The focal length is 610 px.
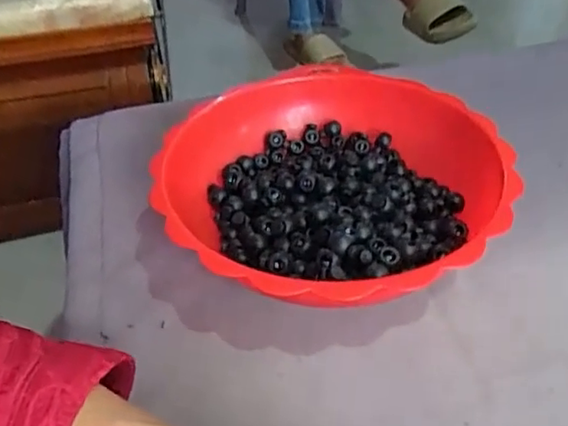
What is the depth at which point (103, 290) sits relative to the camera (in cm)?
43.8

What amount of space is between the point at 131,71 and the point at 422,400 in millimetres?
909

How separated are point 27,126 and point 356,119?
2.700 feet

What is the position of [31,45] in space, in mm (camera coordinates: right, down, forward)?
(-428, -283, 1035)

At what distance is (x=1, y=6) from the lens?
1033 millimetres

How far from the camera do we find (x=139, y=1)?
1014mm

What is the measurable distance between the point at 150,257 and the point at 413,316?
0.199 meters

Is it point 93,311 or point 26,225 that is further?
point 26,225

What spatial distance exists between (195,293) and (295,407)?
0.111 m

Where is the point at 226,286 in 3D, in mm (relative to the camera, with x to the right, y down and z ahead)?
(-40, 51, 429)

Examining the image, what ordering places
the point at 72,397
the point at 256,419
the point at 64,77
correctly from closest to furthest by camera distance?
the point at 72,397 → the point at 256,419 → the point at 64,77

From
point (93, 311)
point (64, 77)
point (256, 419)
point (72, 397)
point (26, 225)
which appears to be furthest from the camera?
point (26, 225)

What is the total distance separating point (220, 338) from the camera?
403mm

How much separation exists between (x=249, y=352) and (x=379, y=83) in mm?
249

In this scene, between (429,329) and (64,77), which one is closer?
(429,329)

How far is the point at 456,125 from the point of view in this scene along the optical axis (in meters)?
0.479

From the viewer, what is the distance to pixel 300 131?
52.6 cm

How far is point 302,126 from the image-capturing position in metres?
0.523

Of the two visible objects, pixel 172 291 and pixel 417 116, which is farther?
pixel 417 116

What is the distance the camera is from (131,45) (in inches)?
41.65

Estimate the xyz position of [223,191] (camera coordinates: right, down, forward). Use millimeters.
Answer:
(-46, -16, 466)

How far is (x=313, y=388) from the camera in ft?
1.224

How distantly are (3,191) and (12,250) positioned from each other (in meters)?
0.120
